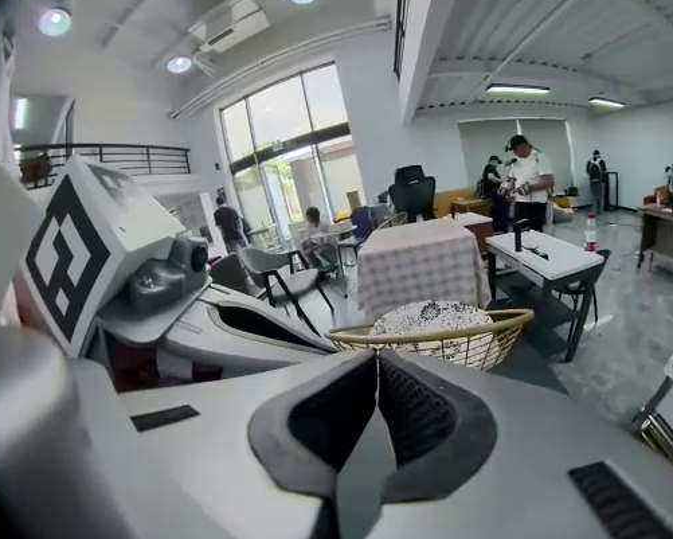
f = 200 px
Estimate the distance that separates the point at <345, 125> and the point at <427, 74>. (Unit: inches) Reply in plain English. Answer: A straight line from the point at <345, 125> to the point at <427, 74> would be 105.0 inches long.
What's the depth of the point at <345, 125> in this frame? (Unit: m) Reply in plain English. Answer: Relative to the camera, the point at <345, 125> sits at a depth of 4.141 meters.
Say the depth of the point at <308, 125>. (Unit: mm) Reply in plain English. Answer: From where the picture was taken, the point at <308, 125> is about 4324 millimeters away.
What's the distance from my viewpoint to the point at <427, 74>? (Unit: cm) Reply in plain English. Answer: The point at <427, 74> appears at a camera distance of 179.6 centimeters.
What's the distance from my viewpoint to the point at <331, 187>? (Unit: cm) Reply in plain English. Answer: The distance from the camera to the point at <331, 187> is 489.1 centimeters.
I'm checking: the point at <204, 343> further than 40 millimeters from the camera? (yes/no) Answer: Yes.
